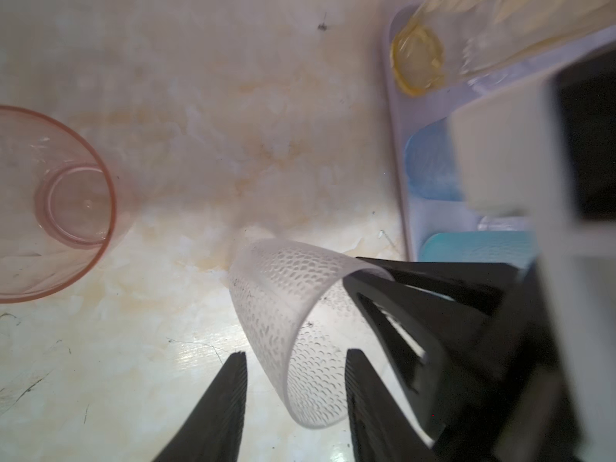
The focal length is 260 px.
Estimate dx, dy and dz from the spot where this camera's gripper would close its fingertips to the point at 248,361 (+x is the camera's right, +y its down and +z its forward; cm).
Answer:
(-4.5, 5.5, 12.3)

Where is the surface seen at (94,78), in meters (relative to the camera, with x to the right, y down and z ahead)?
(-0.143, -0.095, 0.161)

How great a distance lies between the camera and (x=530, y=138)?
0.06 metres

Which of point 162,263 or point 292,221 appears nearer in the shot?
point 162,263

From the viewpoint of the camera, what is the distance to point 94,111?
0.16 m

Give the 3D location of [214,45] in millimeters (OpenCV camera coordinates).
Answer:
(-71, -131, 185)

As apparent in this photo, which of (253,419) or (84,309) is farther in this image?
(253,419)

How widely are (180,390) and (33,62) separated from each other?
0.23 metres

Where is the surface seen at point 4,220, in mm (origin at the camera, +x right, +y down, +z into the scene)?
(-191, -6, 151)

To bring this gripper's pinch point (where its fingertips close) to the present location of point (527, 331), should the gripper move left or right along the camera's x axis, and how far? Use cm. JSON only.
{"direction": "right", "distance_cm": 7.8}

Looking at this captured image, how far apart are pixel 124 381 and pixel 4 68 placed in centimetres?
20.6

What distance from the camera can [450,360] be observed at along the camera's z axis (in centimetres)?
9.2

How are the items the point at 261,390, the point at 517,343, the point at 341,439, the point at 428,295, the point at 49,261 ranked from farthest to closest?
the point at 341,439, the point at 261,390, the point at 49,261, the point at 428,295, the point at 517,343

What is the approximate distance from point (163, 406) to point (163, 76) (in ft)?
0.76

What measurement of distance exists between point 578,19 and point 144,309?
305mm

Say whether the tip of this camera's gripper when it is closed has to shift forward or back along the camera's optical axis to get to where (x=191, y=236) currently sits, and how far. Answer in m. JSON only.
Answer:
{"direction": "forward", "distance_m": 0.096}

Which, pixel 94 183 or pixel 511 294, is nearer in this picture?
pixel 511 294

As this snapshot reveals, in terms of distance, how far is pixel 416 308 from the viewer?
10.9 cm

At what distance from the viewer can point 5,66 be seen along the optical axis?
14.4 centimetres

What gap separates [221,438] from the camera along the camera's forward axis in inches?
2.68

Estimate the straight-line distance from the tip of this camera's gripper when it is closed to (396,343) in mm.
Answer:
67

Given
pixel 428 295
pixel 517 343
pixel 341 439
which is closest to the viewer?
pixel 517 343

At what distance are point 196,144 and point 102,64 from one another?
7.4 centimetres

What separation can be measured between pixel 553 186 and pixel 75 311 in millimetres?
246

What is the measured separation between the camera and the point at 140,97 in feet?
0.56

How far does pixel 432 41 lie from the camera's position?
0.623 ft

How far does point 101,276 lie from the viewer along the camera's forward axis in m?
0.17
